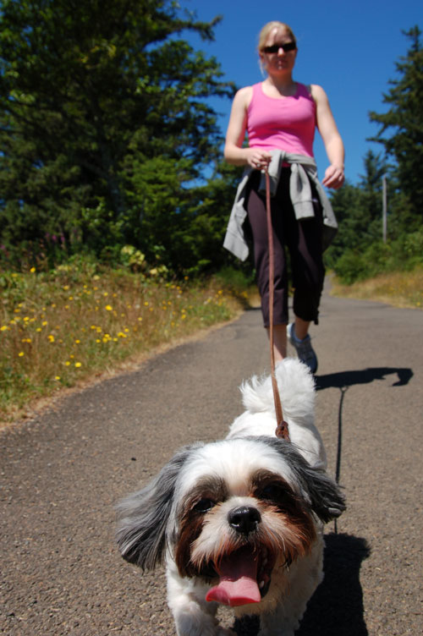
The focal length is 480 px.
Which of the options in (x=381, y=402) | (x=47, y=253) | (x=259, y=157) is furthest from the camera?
(x=47, y=253)

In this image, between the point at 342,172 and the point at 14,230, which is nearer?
the point at 342,172

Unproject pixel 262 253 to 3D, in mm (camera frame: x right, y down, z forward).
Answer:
(382, -483, 3588)

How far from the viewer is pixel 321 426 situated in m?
3.51

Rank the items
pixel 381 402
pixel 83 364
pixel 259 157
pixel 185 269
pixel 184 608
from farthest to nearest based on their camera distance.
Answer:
pixel 185 269 → pixel 83 364 → pixel 381 402 → pixel 259 157 → pixel 184 608

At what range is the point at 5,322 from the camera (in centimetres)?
543

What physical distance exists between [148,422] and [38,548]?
5.37 feet

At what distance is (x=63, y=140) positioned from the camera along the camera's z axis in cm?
1558

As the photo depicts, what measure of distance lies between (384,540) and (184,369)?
356cm

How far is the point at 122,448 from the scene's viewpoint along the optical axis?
312 cm

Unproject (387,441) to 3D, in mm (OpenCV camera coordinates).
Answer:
(1156, 811, 3166)

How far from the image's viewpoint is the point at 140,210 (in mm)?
14016

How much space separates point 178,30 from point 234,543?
915 inches

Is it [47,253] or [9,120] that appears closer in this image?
[47,253]

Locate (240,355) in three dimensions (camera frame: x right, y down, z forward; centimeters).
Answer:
(38, 49, 625)

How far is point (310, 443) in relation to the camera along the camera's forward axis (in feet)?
6.96

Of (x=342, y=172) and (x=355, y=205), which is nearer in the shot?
(x=342, y=172)

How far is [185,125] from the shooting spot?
2047 centimetres

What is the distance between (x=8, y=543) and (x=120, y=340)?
3.98m

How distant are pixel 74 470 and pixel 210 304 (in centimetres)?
793

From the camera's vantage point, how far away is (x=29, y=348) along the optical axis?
4.62 meters

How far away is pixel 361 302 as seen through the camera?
19.8 m

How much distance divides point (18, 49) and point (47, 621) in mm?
14196
